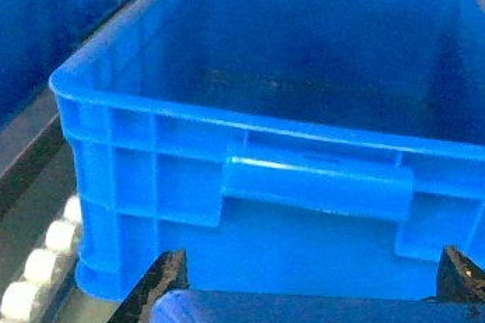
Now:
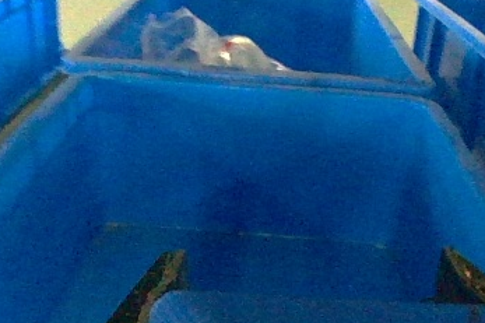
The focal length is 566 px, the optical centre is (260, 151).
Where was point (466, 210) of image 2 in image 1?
[483, 34]
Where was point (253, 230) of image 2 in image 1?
[320, 81]
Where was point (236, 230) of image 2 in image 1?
[307, 80]
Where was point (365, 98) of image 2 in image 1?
out of view
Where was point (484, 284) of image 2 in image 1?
on the gripper
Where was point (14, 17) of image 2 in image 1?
out of view
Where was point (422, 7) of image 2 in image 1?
out of view
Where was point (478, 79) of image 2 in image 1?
out of view
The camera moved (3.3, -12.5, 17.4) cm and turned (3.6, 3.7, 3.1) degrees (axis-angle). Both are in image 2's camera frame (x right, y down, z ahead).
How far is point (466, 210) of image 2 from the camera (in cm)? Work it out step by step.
In image 1: (483, 34)
Lens distortion: small
With the camera's turn undone = (483, 34) rotated by (-3.6, -3.7, -3.1) degrees = (434, 62)
Shift in y = 62 - 210 = -148 px
Pixels from centre = 62 - 151 = -89 px
Depth = (focal length · move down - pixels from centre · move ahead) / shift = (566 · (-12.5) - (-89) · 17.4) / (-148) = (-7075 - (-1548.6)) / (-148) = -5526.4 / (-148) = 37.3 cm
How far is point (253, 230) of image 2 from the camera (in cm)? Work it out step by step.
In image 1: (320, 81)
Lens distortion: small
With the camera's turn undone = (320, 81) rotated by (-3.6, -3.7, -3.1) degrees = (280, 115)
Shift in y = 115 - 230 = -115 px
Pixels from centre = 115 - 151 = -36 px
Depth = (focal length · move down - pixels from centre · move ahead) / shift = (566 · (-12.5) - (-36) · 17.4) / (-115) = (-7075 - (-626.4)) / (-115) = -6448.6 / (-115) = 56.1 cm
